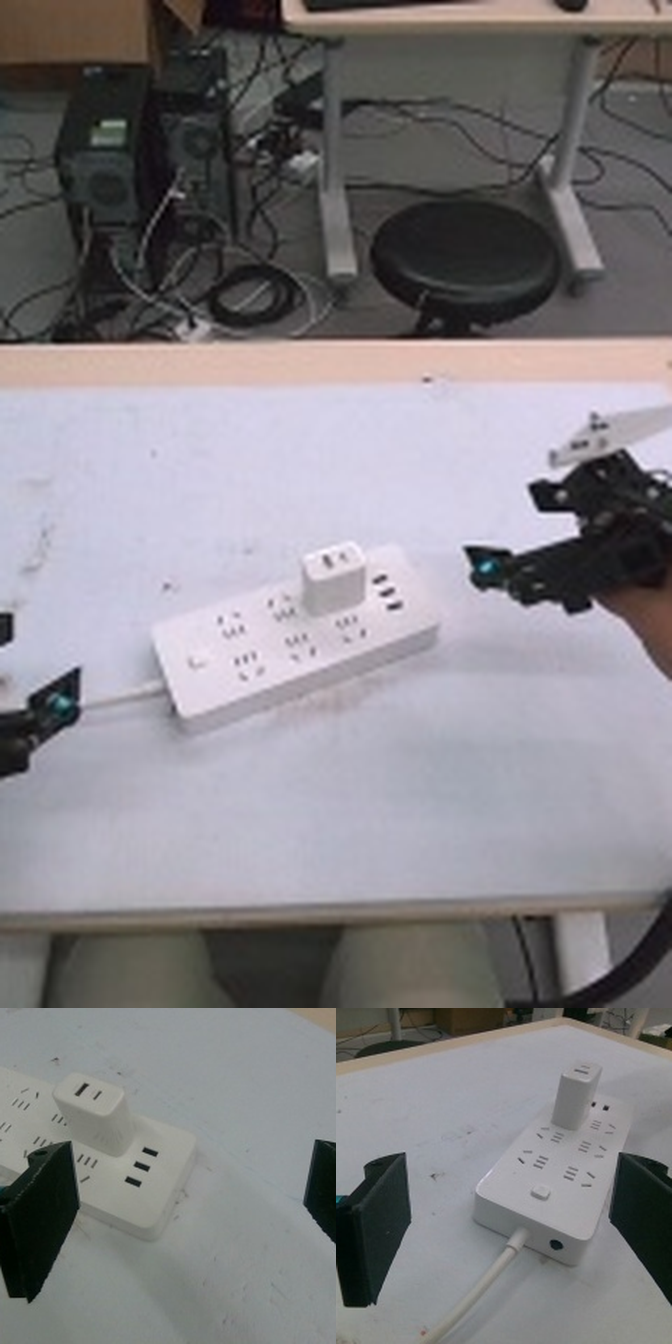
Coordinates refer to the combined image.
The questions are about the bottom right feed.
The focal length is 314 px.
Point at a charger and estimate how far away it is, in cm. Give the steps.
Location: (577, 1095)
Endpoints: (564, 1128), (585, 1062)
Size in the image = √((585 − 564)² + (1128 − 1062)²) = 69 px
Real size ≈ 6.2 cm
Depth = focal length × real size ÷ size in the image = 314 × 6.2 ÷ 69 = 28.2 cm
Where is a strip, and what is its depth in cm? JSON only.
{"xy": [552, 1177], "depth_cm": 24.2}
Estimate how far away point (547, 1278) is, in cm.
20.9
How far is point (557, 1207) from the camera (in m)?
0.218
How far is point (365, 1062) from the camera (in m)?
0.459
